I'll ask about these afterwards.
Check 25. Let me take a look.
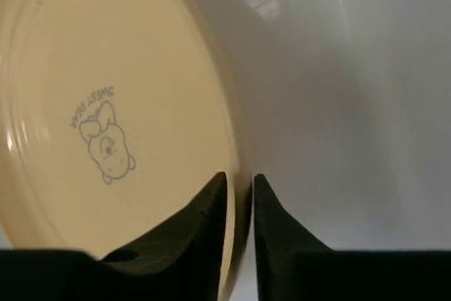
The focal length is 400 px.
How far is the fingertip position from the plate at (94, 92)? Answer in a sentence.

Right now, the plate at (94, 92) is 9.1 cm from the gripper tips.

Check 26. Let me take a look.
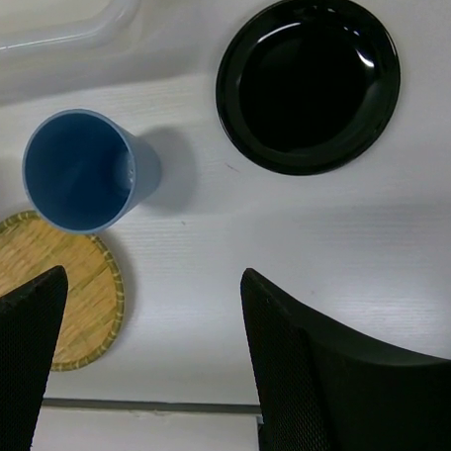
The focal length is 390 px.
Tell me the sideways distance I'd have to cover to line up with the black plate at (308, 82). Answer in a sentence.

To line the gripper up with the black plate at (308, 82), it needs to move 12.7 cm right.

